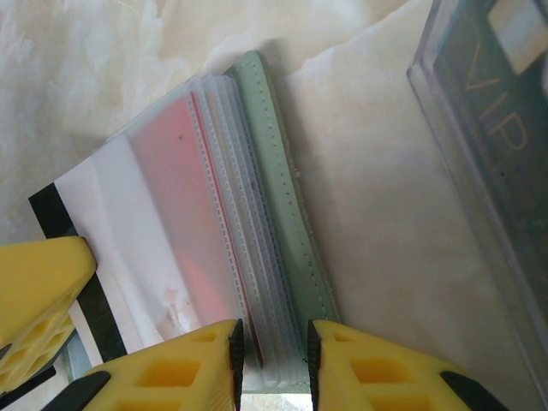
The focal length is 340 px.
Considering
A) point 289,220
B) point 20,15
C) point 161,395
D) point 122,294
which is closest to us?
point 161,395

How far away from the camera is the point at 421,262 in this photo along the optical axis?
84mm

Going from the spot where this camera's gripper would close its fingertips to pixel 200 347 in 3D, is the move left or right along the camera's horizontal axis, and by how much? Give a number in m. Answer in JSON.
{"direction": "left", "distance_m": 0.017}

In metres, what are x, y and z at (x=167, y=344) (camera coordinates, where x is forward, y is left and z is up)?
(0.075, 0.024, -0.030)

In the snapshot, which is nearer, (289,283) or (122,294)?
(289,283)

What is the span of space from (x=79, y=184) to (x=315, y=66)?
0.10 meters

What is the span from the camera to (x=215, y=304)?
0.10 metres

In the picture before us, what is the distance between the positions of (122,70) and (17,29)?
4.96 inches

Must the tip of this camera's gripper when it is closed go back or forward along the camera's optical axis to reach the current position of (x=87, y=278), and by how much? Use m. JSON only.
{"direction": "forward", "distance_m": 0.029}

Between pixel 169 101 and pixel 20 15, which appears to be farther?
pixel 20 15

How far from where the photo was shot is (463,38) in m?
0.07

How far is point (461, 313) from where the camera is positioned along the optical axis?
0.08 m

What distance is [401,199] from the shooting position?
0.09 meters

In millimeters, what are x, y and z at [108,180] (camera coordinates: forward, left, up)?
(119, 59, 10)

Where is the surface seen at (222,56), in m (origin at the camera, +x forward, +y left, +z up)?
(0.121, 0.019, 0.055)

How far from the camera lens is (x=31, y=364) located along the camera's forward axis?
0.13 m

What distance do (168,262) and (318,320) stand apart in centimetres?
5.1

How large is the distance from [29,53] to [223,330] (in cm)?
22.6

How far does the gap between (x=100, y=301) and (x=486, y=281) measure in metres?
0.13

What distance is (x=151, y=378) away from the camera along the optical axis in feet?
0.22

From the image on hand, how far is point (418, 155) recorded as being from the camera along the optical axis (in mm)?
85

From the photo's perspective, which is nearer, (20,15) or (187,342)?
(187,342)

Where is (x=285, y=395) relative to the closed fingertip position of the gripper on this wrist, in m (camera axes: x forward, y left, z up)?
(0.012, -0.003, -0.023)

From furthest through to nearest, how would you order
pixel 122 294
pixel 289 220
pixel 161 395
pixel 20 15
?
pixel 20 15 → pixel 122 294 → pixel 289 220 → pixel 161 395

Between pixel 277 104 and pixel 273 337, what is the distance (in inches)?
2.62

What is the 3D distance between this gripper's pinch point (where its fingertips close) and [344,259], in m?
0.03

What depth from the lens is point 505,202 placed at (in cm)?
7.2
